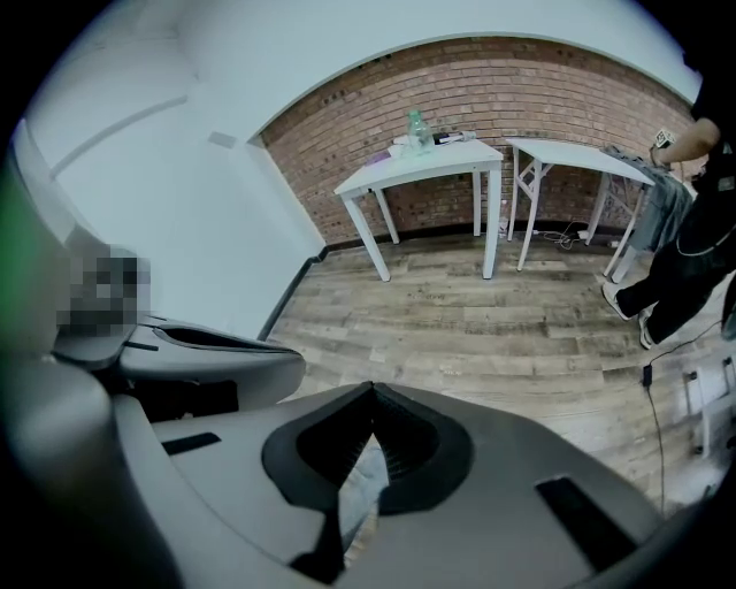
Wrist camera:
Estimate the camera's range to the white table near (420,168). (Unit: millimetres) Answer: 627 millimetres
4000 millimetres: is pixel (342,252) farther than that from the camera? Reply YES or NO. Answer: NO
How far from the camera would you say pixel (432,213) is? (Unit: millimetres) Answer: 1323 millimetres
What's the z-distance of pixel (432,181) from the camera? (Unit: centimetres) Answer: 111.4 centimetres
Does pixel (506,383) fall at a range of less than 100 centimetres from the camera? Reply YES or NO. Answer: YES
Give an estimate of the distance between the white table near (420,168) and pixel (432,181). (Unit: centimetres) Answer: 63.7 centimetres
